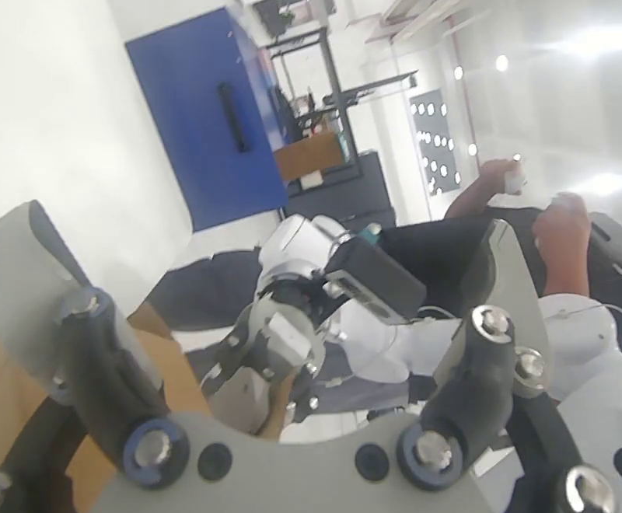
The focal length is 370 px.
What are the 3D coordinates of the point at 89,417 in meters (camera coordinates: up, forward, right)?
(-0.029, 0.068, -0.040)

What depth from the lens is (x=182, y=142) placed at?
0.676m

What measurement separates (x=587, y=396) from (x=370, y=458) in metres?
0.448

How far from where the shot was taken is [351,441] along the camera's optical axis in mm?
67

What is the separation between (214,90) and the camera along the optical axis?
26.45 inches

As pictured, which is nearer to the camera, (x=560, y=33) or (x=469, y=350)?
(x=469, y=350)

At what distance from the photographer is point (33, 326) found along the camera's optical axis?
0.079 metres

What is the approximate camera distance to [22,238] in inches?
3.46

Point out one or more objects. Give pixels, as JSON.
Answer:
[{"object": "carton", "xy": [3, 385]}]

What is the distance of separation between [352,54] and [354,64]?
8.09 inches

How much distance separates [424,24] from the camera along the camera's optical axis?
6.675 metres

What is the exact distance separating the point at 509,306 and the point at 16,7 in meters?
0.536

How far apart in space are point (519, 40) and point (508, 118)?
128.6 cm

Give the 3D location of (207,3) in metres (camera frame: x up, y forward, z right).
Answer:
(3.114, 4.146, -1.285)

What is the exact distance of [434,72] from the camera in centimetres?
719.5

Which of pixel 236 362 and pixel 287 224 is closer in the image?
pixel 236 362

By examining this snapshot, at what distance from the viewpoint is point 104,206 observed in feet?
1.467

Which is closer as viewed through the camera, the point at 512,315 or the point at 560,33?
the point at 512,315
